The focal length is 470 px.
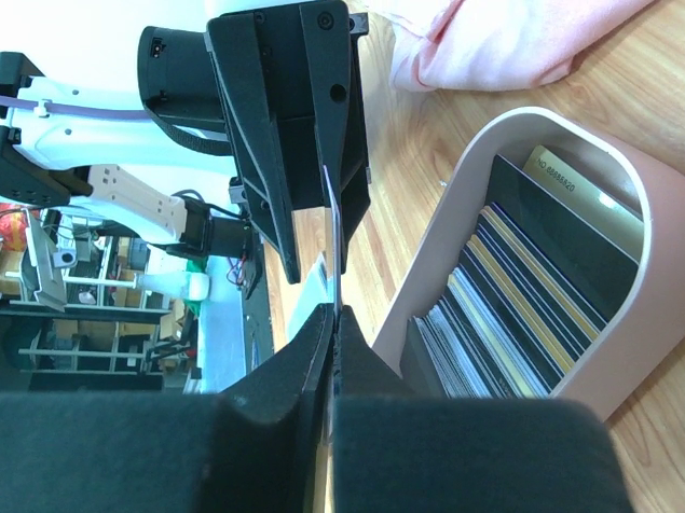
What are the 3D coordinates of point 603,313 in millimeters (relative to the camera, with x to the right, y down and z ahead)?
(84, 18, 147)

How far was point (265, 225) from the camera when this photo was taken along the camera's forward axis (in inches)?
9.27

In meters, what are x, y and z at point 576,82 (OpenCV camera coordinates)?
(0.104, -0.077, 0.201)

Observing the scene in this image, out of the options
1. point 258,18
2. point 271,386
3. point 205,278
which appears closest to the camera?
point 271,386

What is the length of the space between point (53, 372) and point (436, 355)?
16.811ft

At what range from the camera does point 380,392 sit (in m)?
0.081

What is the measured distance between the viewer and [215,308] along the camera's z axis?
3.317 feet

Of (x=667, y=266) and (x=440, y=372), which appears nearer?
(x=667, y=266)

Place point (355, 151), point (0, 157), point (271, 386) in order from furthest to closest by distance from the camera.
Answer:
1. point (0, 157)
2. point (355, 151)
3. point (271, 386)

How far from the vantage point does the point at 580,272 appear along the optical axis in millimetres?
155

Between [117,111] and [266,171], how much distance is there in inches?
9.50

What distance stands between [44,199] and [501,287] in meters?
0.444

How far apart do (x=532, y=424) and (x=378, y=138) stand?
365mm

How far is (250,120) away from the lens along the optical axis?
0.197m

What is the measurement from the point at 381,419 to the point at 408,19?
0.364 m

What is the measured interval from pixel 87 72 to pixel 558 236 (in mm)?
882

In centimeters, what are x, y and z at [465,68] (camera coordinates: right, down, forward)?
(6.7, -10.3, 25.1)

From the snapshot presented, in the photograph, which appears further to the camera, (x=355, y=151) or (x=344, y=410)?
(x=355, y=151)

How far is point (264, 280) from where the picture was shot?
65.6 centimetres

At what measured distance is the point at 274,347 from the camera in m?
0.578

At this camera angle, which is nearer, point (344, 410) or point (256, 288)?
point (344, 410)

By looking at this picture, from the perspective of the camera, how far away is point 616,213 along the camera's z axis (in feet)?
0.516

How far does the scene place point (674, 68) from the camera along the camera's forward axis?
0.162 meters
